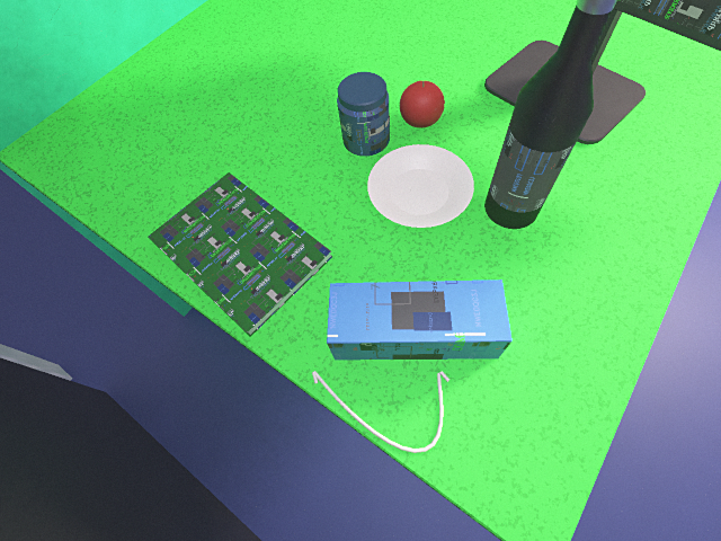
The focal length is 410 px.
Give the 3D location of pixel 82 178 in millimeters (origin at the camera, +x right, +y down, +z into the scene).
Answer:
(-467, -154, 688)

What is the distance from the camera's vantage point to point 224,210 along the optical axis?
0.613 meters

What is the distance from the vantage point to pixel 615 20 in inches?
23.06

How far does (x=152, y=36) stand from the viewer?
855 mm

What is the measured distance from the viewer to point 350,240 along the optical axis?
0.589 meters

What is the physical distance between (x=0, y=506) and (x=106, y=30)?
0.801 m

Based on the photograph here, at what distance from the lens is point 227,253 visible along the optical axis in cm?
57.7

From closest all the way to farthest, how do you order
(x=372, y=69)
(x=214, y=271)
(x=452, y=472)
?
(x=452, y=472) < (x=214, y=271) < (x=372, y=69)

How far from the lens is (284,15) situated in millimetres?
865

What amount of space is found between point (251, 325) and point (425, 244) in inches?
10.23

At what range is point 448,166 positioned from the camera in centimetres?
62.3

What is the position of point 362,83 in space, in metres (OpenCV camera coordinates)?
(0.002, -0.269, 0.589)

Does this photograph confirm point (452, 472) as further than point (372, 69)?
No

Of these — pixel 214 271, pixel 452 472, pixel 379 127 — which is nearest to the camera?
pixel 452 472

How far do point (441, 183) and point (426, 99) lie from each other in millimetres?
131

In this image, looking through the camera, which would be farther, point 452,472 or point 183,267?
point 183,267

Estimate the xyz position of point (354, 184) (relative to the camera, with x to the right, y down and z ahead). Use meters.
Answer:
(-0.010, -0.134, 0.637)

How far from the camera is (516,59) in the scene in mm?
729

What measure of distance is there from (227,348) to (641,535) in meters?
1.244

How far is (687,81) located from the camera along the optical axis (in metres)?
0.685

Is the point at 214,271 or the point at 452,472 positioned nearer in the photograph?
the point at 452,472

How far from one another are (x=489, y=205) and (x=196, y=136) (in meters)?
0.508

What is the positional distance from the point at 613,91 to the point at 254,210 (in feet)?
2.014
